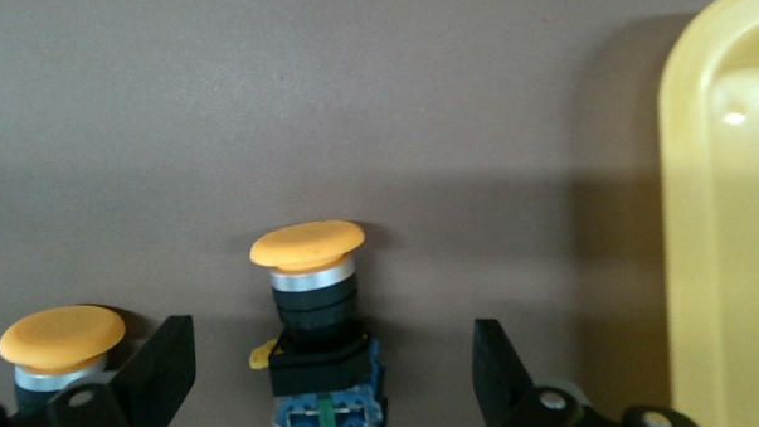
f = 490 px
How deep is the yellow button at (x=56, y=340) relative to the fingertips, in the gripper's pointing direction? 0.8 cm.
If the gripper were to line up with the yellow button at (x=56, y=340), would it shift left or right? Left.
